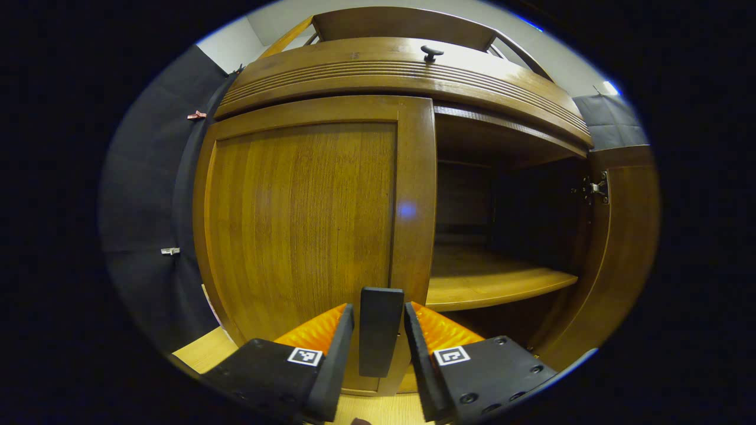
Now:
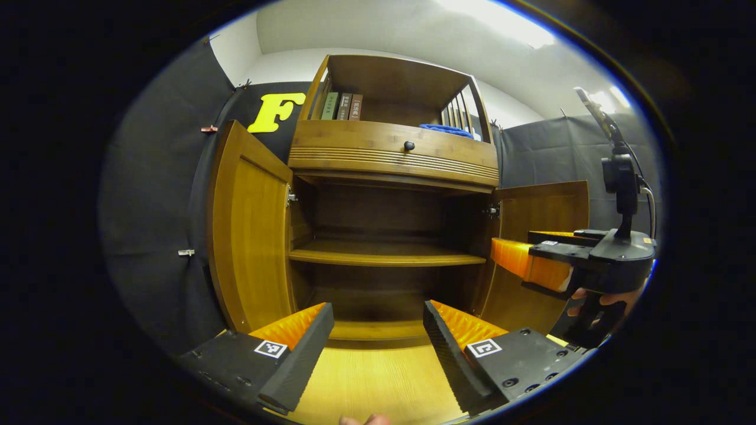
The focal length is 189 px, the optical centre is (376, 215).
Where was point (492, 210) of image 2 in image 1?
[594, 187]
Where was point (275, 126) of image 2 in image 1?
hidden
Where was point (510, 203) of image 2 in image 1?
[620, 175]
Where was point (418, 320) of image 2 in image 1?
hidden
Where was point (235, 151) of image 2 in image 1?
moved
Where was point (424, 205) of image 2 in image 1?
[466, 188]
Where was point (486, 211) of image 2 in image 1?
[582, 190]
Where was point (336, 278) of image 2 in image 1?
hidden
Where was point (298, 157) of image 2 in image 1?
[232, 100]
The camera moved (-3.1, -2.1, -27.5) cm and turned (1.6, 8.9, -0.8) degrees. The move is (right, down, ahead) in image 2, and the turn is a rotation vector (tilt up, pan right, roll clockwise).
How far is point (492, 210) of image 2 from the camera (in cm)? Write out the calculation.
In image 1: (594, 187)
Lens distortion: too large to triangulate
Estimated depth ~ 44.0 cm
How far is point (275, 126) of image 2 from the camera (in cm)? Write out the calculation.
In image 1: hidden, so can't triangulate
Estimated depth ~ 78.2 cm
